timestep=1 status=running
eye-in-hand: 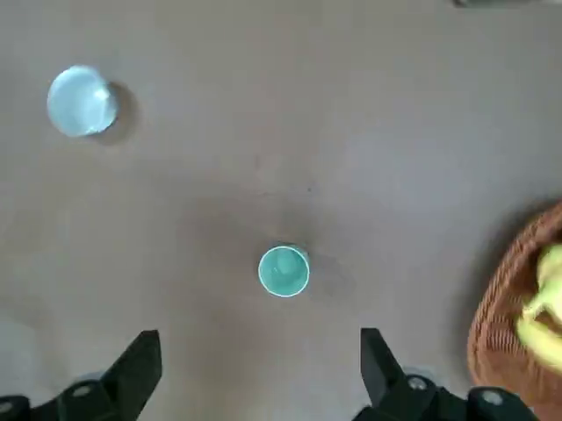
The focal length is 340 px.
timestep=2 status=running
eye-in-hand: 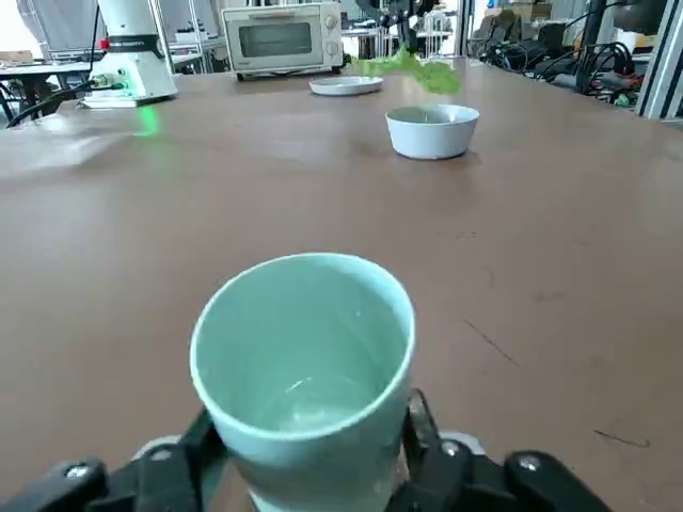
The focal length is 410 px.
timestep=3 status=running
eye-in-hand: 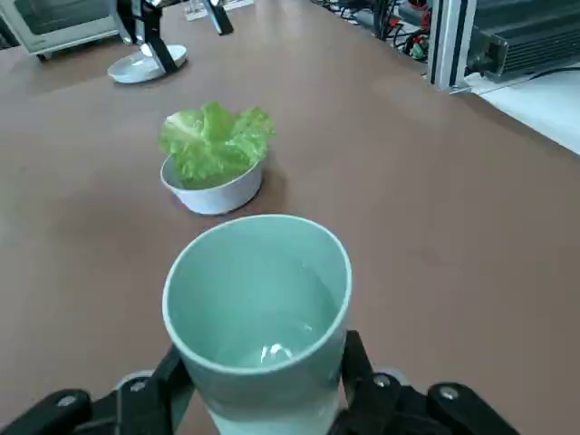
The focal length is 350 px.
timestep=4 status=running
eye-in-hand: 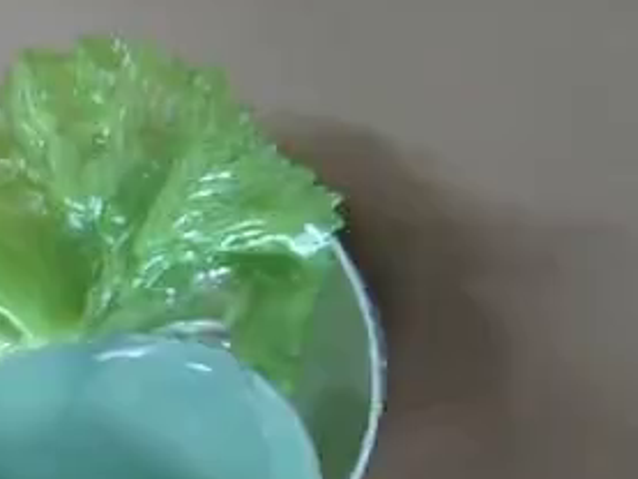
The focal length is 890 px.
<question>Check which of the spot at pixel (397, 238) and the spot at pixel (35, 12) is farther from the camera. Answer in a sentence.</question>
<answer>The spot at pixel (35, 12) lies farther out.</answer>
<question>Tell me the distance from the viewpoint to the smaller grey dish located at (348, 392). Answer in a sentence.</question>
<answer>It's roughly 0.221m from the lens.</answer>
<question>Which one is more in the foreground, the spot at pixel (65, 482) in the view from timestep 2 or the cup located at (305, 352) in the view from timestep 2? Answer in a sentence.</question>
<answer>The nearer one is the spot at pixel (65, 482) in the view from timestep 2.</answer>
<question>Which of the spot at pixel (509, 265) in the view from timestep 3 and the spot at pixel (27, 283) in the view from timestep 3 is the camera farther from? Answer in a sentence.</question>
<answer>The spot at pixel (27, 283) in the view from timestep 3 is further.</answer>
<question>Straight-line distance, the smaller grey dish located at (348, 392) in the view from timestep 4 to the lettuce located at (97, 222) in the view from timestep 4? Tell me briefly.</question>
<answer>Straight line: 0.081m.</answer>
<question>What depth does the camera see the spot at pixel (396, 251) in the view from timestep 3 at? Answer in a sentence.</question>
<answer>That's 0.320m.</answer>
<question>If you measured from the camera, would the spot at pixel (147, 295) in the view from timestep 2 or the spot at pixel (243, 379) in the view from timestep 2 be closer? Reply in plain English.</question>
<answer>Closer: the spot at pixel (243, 379) in the view from timestep 2</answer>
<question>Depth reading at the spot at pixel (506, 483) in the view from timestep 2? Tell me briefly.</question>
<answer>About 0.097m from the camera.</answer>
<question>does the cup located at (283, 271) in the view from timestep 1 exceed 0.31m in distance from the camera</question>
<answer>Yes</answer>
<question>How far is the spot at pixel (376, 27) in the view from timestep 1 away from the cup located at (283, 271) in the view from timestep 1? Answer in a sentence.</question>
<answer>My estimate is 0.423m.</answer>
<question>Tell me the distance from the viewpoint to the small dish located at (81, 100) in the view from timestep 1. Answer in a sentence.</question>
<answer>That's 0.622m.</answer>
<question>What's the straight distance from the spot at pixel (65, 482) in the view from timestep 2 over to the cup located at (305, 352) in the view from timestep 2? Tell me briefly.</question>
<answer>About 0.085m, straight-line.</answer>
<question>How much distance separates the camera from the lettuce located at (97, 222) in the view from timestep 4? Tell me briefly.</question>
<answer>Somewhere near 0.237m.</answer>
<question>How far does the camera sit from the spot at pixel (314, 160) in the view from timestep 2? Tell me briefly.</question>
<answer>Roughly 0.538m.</answer>
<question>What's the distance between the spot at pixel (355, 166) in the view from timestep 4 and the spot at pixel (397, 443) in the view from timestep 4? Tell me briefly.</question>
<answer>Close to 0.081m.</answer>
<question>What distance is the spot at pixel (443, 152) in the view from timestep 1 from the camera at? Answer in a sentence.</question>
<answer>It's 0.528m away.</answer>
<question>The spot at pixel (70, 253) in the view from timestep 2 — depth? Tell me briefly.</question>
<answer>Approximately 0.350m.</answer>
